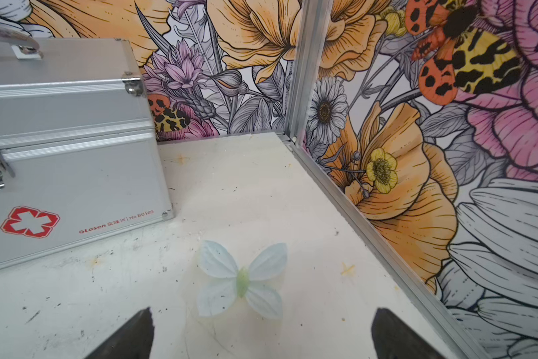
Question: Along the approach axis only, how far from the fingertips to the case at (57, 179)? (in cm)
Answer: 12.5 centimetres

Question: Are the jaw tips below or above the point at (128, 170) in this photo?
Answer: below

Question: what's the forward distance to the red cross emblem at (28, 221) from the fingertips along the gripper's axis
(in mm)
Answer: 118 millimetres

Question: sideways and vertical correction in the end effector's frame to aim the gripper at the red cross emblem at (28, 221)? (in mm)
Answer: left: 219 millimetres, down: 28 millimetres

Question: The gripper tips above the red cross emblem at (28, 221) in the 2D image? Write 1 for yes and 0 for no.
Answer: 0

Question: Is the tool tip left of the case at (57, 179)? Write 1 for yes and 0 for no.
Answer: 0

